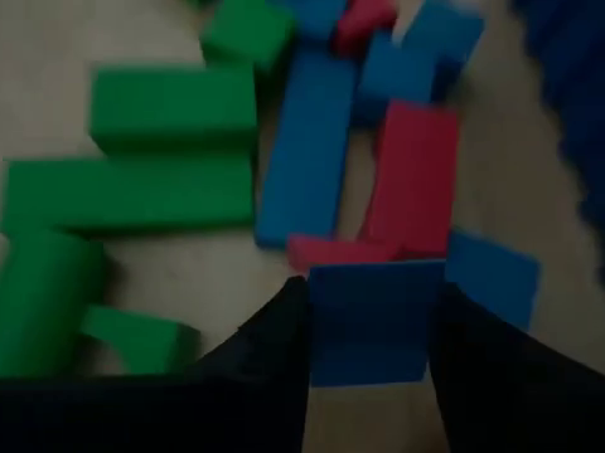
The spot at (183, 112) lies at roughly 15.3 cm from the camera.
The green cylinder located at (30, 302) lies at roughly 13.3 cm from the camera.
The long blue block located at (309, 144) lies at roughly 16.9 cm from the camera.
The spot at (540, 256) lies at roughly 18.0 cm from the camera.
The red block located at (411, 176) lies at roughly 15.5 cm from the camera.
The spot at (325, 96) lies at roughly 17.6 cm from the camera.
